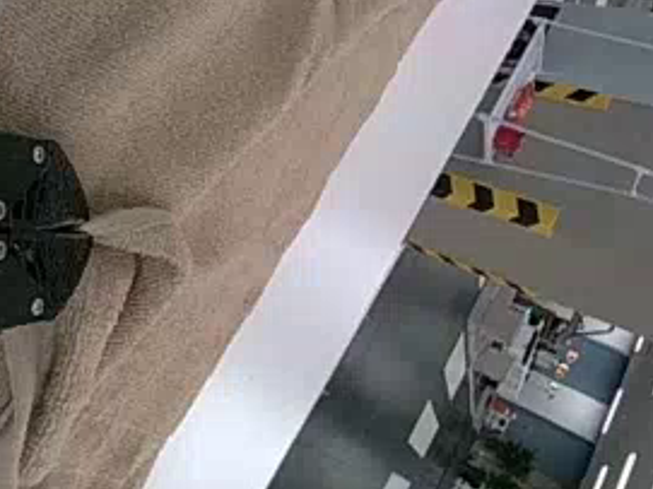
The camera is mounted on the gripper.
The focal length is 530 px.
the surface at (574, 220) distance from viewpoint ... 2219 millimetres
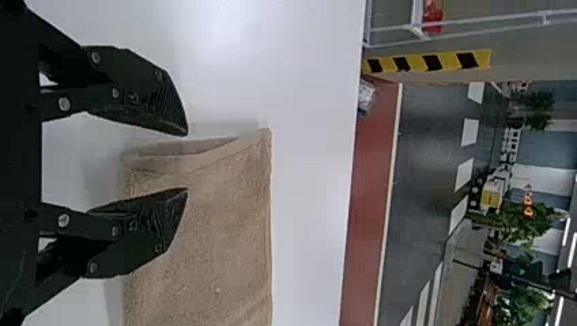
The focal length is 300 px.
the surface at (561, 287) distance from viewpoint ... 4888 millimetres
